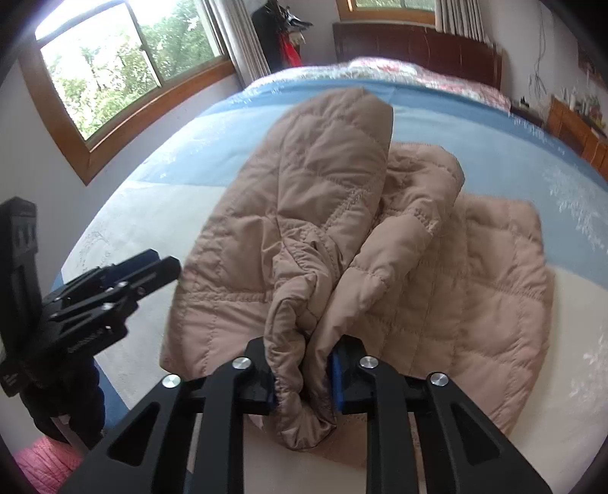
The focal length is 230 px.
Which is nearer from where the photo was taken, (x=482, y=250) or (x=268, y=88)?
(x=482, y=250)

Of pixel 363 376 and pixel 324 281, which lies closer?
pixel 363 376

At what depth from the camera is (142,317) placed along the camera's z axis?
21.9 cm

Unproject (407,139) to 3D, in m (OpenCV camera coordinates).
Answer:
(0.167, -0.194, 0.318)

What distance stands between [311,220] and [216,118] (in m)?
0.675

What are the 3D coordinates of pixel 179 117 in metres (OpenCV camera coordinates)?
(-0.866, -0.964, 1.212)

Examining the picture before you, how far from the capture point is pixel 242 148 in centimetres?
40.5

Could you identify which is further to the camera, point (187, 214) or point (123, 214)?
point (123, 214)

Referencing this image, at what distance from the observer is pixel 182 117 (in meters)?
1.227

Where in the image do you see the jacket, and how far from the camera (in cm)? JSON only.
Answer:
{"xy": [475, 285], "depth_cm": 16.1}

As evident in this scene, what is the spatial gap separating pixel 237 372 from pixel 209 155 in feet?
1.551

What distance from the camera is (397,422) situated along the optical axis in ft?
0.154

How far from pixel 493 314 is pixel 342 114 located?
7.72 inches

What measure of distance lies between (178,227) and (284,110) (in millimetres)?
388

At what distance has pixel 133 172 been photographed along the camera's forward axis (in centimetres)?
53.5

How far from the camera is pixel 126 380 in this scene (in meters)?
0.176

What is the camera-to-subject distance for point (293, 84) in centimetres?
62.0

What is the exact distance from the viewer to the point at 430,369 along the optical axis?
0.137 m
